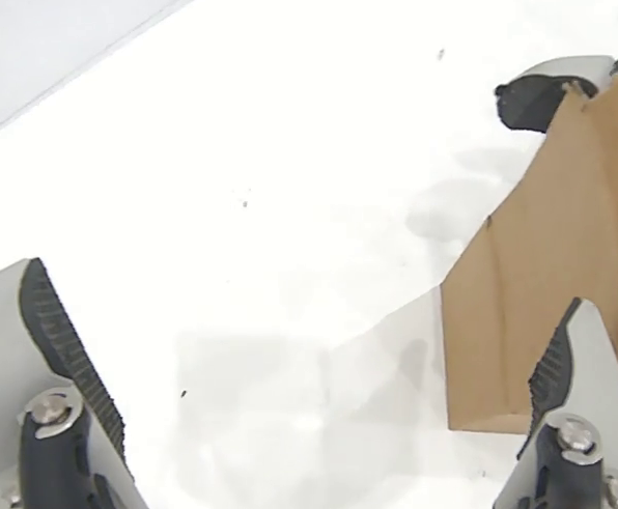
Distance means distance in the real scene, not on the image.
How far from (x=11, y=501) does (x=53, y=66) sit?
131.8 centimetres

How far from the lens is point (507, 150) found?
321 mm

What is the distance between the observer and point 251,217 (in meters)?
0.287

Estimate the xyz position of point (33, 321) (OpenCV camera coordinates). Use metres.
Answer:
(-0.048, 0.012, 0.084)

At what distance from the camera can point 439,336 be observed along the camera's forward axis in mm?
268

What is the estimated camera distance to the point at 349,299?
27.2 cm

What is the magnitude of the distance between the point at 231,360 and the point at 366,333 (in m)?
0.073

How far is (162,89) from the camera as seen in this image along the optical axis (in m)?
0.316

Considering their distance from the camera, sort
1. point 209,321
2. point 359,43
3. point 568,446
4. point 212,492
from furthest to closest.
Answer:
point 359,43 > point 209,321 > point 212,492 > point 568,446

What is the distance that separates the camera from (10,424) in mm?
74

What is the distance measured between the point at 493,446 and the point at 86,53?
1.271 metres

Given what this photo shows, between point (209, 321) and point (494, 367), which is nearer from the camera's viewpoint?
point (494, 367)

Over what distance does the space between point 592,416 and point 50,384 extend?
94 mm

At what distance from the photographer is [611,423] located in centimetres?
8.7

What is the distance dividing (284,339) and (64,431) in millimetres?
190

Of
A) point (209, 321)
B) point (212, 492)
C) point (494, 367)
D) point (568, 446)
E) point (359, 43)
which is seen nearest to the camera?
point (568, 446)

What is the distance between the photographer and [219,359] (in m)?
0.253

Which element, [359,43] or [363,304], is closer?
[363,304]

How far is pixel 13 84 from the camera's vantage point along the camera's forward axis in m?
1.142

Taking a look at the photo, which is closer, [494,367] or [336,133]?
[494,367]

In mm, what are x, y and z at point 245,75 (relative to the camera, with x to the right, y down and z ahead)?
(-41, -116, 326)

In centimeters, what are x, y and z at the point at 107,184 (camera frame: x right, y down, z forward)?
(-11.6, -4.0, 28.7)

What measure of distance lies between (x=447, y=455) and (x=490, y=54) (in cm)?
27.2
